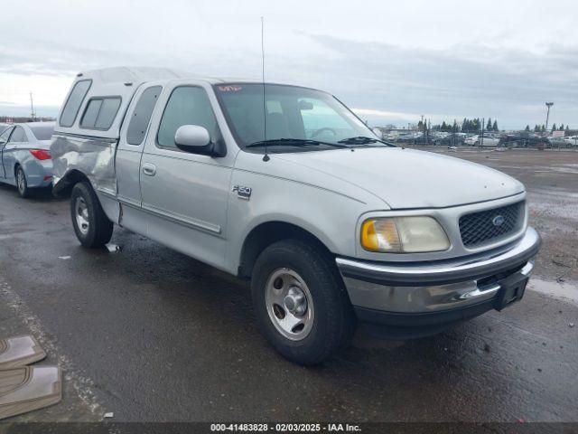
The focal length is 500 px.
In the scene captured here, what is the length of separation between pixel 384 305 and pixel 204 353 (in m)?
1.41

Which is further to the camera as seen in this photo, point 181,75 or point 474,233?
point 181,75

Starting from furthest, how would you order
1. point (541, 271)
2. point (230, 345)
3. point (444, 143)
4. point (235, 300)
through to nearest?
1. point (444, 143)
2. point (541, 271)
3. point (235, 300)
4. point (230, 345)

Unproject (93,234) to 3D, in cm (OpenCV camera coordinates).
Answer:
(-232, 21, 594)

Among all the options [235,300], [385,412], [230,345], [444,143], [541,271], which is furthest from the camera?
[444,143]

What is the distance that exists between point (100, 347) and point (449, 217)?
8.46ft

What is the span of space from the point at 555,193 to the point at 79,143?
10057mm

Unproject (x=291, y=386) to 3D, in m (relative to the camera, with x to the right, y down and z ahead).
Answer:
(0.01, 1.07, 3.16)

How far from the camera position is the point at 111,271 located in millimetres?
5363

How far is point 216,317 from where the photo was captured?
421 centimetres

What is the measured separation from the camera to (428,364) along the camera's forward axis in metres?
3.48

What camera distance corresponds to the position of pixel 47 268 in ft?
17.8

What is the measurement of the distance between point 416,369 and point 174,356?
1.68 meters

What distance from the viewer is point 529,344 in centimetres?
376

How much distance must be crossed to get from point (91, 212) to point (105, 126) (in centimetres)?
103

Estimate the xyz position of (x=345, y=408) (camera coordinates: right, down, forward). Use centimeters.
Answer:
(33, 112, 295)

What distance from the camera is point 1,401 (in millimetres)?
2975

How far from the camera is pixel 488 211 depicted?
10.4 feet

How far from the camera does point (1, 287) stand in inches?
190

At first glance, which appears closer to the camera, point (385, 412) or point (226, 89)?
point (385, 412)

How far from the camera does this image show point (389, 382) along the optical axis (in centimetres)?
325

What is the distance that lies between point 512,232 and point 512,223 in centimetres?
6

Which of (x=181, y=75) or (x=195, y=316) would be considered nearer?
(x=195, y=316)
